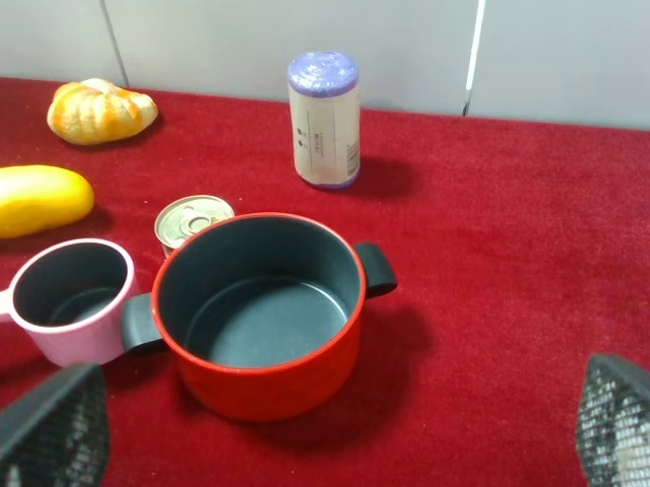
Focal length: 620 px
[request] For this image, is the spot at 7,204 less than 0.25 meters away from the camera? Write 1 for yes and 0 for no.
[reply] 0
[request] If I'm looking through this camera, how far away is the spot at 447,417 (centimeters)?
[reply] 42.1 centimeters.
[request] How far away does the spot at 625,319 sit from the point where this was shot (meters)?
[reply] 0.476 meters.
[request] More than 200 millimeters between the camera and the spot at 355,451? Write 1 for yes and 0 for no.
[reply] 1
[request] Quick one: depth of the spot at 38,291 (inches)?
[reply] 18.3 inches.
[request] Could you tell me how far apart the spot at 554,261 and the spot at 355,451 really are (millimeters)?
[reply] 239 millimeters.
